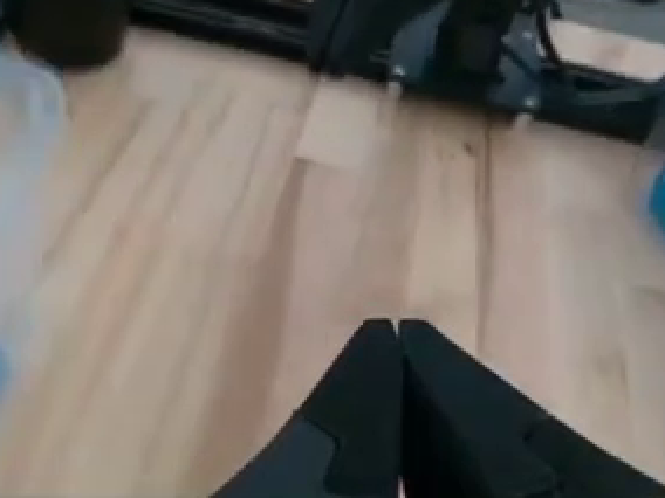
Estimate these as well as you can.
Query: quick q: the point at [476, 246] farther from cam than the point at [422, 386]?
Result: yes
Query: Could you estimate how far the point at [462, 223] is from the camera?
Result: 20.8 inches
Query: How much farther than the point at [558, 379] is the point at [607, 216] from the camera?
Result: 4.4 inches
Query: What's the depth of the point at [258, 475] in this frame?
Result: 2.5 inches
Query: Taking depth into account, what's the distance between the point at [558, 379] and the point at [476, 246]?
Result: 4.3 inches
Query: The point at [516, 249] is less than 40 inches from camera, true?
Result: yes
